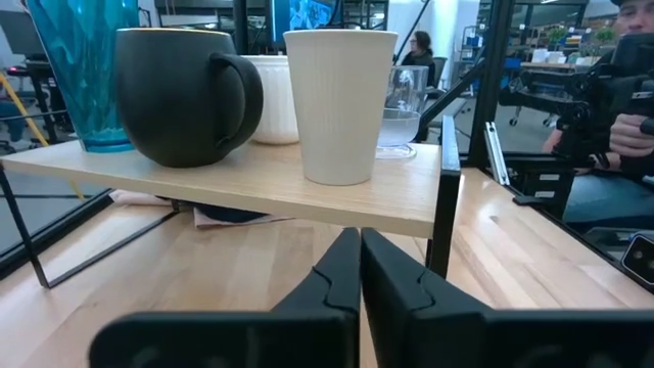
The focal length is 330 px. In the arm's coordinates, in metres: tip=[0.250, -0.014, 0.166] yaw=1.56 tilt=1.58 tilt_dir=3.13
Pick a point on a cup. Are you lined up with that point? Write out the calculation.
Cup: at (339, 57)
Spot straight below the gripper: below the image
Gap right in the image ≈ -0.004 m
Gap up in the image ≈ 0.125 m
Image right, in the arm's axes = (cos(yaw), sin(yaw)) = (cos(1.56), sin(1.56)) = (0.011, 1.000)
Image up, in the arm's axes = (-sin(yaw), cos(yaw)) = (-1.000, 0.011)
Move = gap right × image right + gap up × image up = -0.004 × (0.011, 1.000) + 0.125 × (-1.000, 0.011) = (-0.125, -0.003) m
Goal = tip + move = (0.250, -0.014) + (-0.125, -0.003) = (0.125, -0.017) m
Length of the move = √((-0.125)² + (-0.003)²) = 0.125 m
Lined up (within 0.02 m)? 0.125 ≥ 0.02, so no
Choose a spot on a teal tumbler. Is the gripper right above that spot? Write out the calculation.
Teal tumbler: at (78, 24)
Spot straight below the gripper: below the image
Gap right in the image ≈ -0.232 m
Gap up in the image ≈ 0.222 m
Image right, in the arm's axes = (cos(yaw), sin(yaw)) = (cos(1.56), sin(1.56)) = (0.011, 1.000)
Image up, in the arm's axes = (-sin(yaw), cos(yaw)) = (-1.000, 0.011)
Move = gap right × image right + gap up × image up = -0.232 × (0.011, 1.000) + 0.222 × (-1.000, 0.011) = (-0.225, -0.230) m
Goal = tip + move = (0.250, -0.014) + (-0.225, -0.230) = (0.025, -0.244) m
Length of the move = √((-0.225)² + (-0.230)²) = 0.322 m
Lined up (within 0.02 m)? 0.322 ≥ 0.02, so no
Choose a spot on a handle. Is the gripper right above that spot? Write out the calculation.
Handle: at (221, 60)
Spot straight below the gripper: below the image
Gap right in the image ≈ -0.092 m
Gap up in the image ≈ 0.167 m
Image right, in the arm's axes = (cos(yaw), sin(yaw)) = (cos(1.56), sin(1.56)) = (0.011, 1.000)
Image up, in the arm's axes = (-sin(yaw), cos(yaw)) = (-1.000, 0.011)
Move = gap right × image right + gap up × image up = -0.092 × (0.011, 1.000) + 0.167 × (-1.000, 0.011) = (-0.168, -0.090) m
Goal = tip + move = (0.250, -0.014) + (-0.168, -0.090) = (0.082, -0.104) m
Length of the move = √((-0.168)² + (-0.090)²) = 0.191 m
Lined up (within 0.02 m)? 0.191 ≥ 0.02, so no
